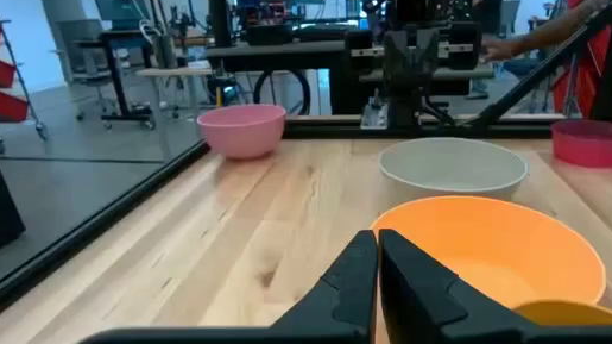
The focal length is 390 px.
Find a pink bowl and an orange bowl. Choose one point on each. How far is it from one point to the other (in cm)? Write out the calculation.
Pink bowl: pixel (243, 129), depth ≈ 61.6 cm
Orange bowl: pixel (510, 249), depth ≈ 34.7 cm
Gap across the image ≈ 34.4 cm
Depth gap = 61.6 − 34.7 = 26.9 cm
Distance = √(gap across the image² + depth gap²) = √(34.4² + 26.9²) = 43.7 cm
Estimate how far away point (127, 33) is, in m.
3.652
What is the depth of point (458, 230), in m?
0.368
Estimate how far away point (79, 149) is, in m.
3.529
